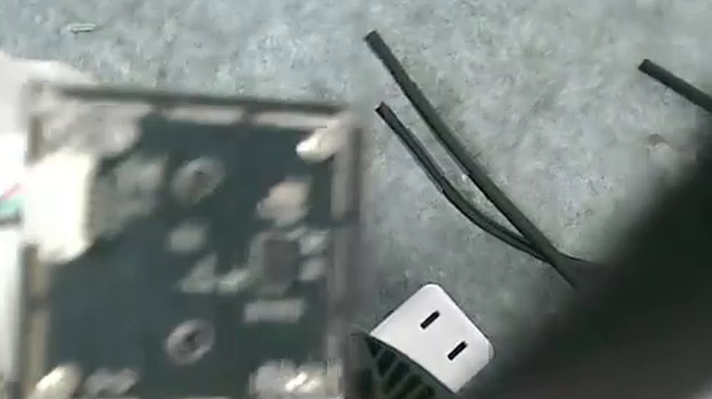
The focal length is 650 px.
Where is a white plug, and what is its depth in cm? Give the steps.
Pixel: (428, 329)
Opposite edges: (400, 305), (472, 376)
Size in the image = √((472 - 400)² + (376 - 305)²) = 101 px
Real size ≈ 3.1 cm
Distance from the camera = focal length × real size / size in the image = 650 × 3.1 / 101 = 20.0 cm
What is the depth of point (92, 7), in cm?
25.2
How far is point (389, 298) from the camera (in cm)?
21.7
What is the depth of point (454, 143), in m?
0.228
